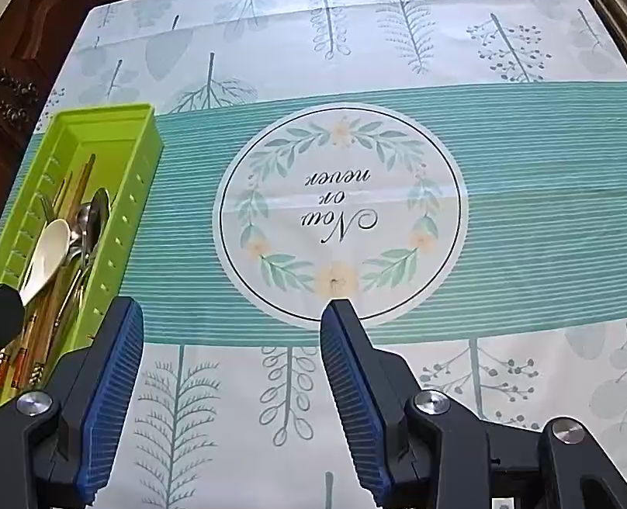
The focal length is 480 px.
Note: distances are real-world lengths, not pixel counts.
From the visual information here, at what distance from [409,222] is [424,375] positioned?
115 millimetres

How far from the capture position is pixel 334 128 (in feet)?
1.312

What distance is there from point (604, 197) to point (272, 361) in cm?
29.0

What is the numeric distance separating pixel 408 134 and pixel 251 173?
0.136m

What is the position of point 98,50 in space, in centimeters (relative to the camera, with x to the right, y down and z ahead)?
(-25.8, -24.8, 50.3)

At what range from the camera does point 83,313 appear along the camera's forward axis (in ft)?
1.005

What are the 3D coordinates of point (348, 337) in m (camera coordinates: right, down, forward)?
(0.008, 0.019, 0.108)

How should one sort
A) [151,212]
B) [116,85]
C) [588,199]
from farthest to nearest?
[116,85] → [151,212] → [588,199]

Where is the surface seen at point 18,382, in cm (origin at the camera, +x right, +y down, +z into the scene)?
(-23.2, 11.2, 32.4)

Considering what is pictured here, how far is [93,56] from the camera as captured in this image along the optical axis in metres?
0.499

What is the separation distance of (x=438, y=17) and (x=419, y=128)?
0.155 m

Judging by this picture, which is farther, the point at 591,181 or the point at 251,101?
the point at 251,101

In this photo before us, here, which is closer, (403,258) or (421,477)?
(421,477)

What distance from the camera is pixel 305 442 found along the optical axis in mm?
298

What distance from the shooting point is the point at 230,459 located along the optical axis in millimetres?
298

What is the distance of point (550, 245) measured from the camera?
33.0 centimetres

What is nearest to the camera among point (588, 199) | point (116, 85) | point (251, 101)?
point (588, 199)

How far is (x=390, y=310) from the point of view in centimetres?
32.9

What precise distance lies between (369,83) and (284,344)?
246 millimetres

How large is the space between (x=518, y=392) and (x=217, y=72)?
0.397 meters

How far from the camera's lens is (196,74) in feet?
1.494

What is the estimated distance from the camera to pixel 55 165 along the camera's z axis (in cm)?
40.1

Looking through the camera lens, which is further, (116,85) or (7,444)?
(116,85)
